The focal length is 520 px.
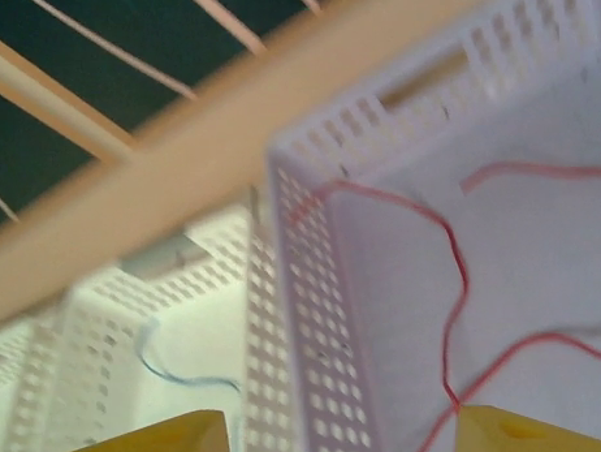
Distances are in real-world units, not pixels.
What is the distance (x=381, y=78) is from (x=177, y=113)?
0.615 feet

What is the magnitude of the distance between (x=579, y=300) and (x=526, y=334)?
0.036m

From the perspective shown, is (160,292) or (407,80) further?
(160,292)

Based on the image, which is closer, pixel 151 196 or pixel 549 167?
pixel 549 167

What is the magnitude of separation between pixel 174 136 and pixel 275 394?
10.11 inches

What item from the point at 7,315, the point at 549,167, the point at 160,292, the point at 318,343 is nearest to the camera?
the point at 318,343

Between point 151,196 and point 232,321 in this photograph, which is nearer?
point 232,321

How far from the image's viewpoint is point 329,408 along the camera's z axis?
0.942 feet

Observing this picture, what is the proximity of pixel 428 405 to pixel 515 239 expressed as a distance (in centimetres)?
12.0

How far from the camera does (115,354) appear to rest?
1.551ft

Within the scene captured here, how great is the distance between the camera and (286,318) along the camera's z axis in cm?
30.4

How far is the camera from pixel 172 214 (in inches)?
21.54

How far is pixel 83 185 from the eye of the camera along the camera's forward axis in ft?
1.672

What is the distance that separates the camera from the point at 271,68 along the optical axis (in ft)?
1.398

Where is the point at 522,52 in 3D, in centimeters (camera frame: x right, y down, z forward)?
(15.4, -12.0, 35.1)

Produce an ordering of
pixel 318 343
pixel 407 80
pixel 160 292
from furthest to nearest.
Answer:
pixel 160 292 → pixel 407 80 → pixel 318 343

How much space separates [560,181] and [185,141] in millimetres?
315

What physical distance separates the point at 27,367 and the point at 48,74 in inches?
9.83

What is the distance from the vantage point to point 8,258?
58.2 centimetres

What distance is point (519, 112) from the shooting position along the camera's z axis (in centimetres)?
36.9

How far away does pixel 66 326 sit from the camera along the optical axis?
1.464 ft

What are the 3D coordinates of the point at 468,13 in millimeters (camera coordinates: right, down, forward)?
(111, -139, 334)

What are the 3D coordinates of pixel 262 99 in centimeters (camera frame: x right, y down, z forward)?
(-3.2, -10.8, 44.8)
